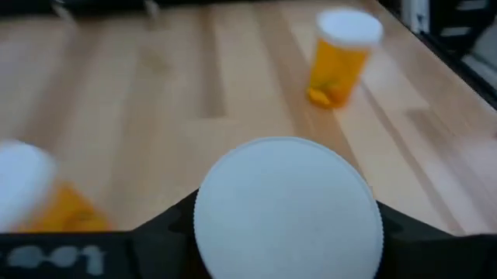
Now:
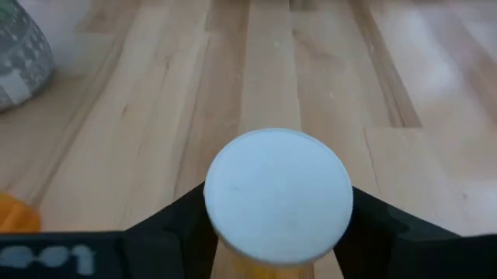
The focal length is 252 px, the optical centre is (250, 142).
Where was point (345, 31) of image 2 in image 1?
[188, 43]
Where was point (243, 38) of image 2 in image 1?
[93, 59]
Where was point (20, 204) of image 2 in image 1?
out of view
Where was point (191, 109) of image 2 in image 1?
[25, 128]
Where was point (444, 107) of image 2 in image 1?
[252, 96]
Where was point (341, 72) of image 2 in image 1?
[173, 79]
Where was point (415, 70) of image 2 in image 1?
[237, 69]
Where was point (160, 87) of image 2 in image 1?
out of view
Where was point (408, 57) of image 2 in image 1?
[235, 59]
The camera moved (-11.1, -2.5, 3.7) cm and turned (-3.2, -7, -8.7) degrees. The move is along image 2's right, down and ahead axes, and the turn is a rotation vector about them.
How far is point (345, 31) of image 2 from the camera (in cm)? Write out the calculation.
Match in image 1: (188, 43)
Lens distortion: small
With the camera's turn undone = (188, 43) rotated by (3.2, 7, 8.7) degrees = (235, 22)
Parallax in x = 235 - 345 = -110 px
Pixels from centre = 235 - 250 = -15 px
Depth = (focal length · move right - pixels from centre · move ahead) / parallax = (252 · (-11.1) - (-15) · 3.7) / (-110) = (-2797.2 - (-55.5)) / (-110) = -2741.7 / (-110) = 24.9 cm
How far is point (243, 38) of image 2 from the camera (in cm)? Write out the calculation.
Match in image 1: (93, 59)
Lens distortion: small
With the camera's turn undone = (93, 59) rotated by (3.2, 7, 8.7) degrees = (144, 29)
Parallax in x = 144 - 243 = -99 px
Pixels from centre = 144 - 250 = -106 px
Depth = (focal length · move right - pixels from centre · move ahead) / parallax = (252 · (-11.1) - (-106) · 3.7) / (-99) = (-2797.2 - (-392.2)) / (-99) = -2405 / (-99) = 24.3 cm
